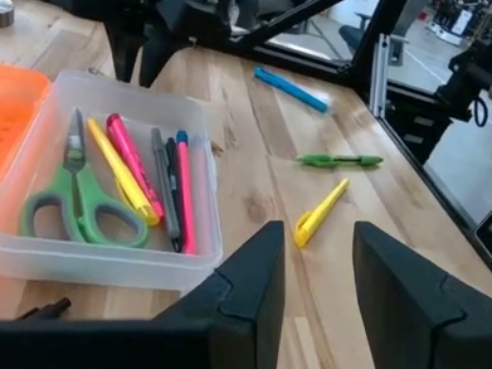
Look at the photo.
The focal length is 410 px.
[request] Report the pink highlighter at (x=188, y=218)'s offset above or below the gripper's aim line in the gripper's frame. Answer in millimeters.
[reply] You'd move 84 millimeters down.
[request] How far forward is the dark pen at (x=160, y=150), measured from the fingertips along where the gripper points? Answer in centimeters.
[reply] About 25.8 centimeters, forward only.
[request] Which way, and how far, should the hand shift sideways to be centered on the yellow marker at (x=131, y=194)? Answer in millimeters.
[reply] 126 millimeters left, approximately.
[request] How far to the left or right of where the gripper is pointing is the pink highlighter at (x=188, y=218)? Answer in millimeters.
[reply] 87 millimeters left or so.
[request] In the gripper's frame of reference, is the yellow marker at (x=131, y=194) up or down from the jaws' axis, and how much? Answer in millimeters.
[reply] The gripper should go 63 millimeters down.
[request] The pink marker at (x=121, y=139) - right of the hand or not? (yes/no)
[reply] No.
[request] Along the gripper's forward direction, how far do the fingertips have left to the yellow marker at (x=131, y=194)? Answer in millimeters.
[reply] Looks like 180 millimeters.
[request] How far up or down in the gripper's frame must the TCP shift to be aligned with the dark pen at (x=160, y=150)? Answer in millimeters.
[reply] It's 52 millimeters down in the gripper's frame.
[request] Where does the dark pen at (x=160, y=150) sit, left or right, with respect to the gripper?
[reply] Left, as far as I can tell.
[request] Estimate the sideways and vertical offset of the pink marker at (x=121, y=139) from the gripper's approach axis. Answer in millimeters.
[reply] Move 154 millimeters left and 37 millimeters down.
